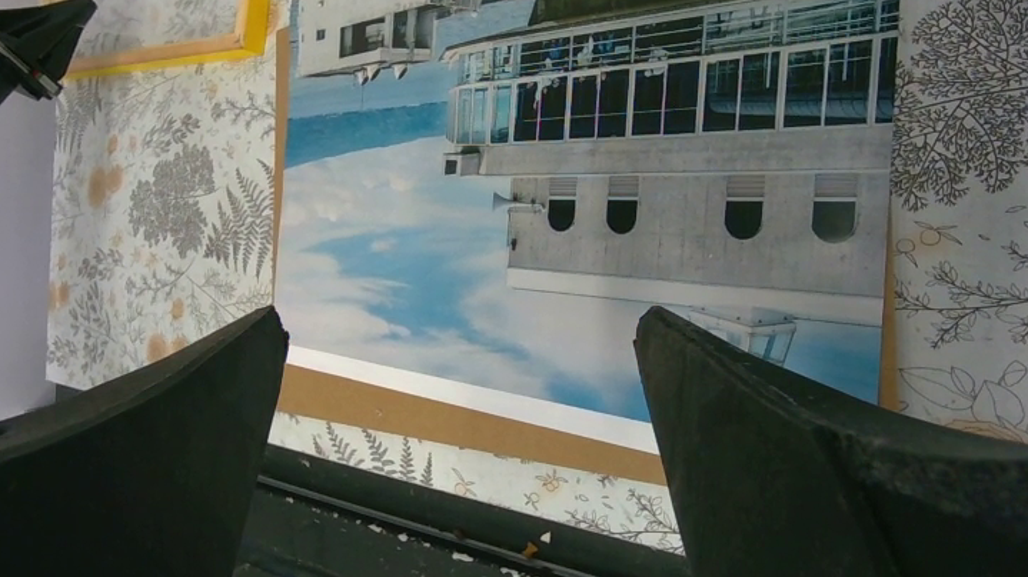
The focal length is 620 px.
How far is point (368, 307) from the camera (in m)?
0.425
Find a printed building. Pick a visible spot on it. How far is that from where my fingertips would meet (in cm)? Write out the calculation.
Where the fingertips would meet: pixel (458, 322), depth ~ 14.9 cm
Printed building: pixel (676, 113), depth ~ 30.7 cm
Forward = object depth - fingertip depth = 30.7 - 14.9 = 15.8 cm
Right of the fingertips ~ 10.8 cm
Down from the fingertips ~ -8.4 cm
Distance = sqrt(forward**2 + right**2 + down**2) = sqrt(15.8**2 + 10.8**2 + (-8.4)**2) = 20.9 cm
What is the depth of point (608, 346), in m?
0.323
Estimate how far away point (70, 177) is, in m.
0.720
